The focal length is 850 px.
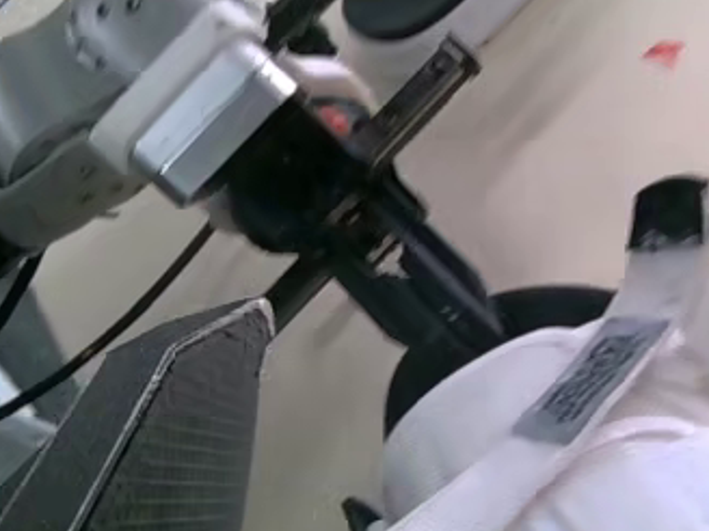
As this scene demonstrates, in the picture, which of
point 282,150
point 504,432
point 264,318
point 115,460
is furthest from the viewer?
point 282,150

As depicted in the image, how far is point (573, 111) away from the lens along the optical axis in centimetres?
28.6

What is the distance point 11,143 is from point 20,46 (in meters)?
0.03

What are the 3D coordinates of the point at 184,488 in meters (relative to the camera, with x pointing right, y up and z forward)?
(-0.015, -0.020, 0.079)

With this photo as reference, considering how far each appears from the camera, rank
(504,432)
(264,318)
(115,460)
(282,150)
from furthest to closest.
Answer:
(282,150)
(504,432)
(264,318)
(115,460)

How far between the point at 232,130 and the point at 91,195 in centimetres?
11.0

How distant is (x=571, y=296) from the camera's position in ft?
0.78

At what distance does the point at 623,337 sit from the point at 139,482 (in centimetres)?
11.9

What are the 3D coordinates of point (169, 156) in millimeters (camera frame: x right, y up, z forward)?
(-42, 25, 202)

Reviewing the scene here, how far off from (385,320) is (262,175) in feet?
0.17

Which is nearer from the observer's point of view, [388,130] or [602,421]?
[602,421]

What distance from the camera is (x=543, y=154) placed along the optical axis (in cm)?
28.4

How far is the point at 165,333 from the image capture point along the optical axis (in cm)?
8.9

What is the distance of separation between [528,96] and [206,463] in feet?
0.81

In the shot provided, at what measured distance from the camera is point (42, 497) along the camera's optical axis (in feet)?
0.22

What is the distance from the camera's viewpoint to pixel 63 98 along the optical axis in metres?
0.27

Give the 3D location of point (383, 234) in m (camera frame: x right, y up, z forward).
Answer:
(0.009, 0.009, 0.246)

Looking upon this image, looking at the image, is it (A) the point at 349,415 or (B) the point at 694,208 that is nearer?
(B) the point at 694,208

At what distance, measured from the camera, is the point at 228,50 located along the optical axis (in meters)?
0.20

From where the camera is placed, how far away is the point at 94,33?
0.26m

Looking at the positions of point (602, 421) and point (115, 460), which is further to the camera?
point (602, 421)

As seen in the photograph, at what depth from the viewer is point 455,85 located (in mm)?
235

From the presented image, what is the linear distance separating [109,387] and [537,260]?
0.20 m
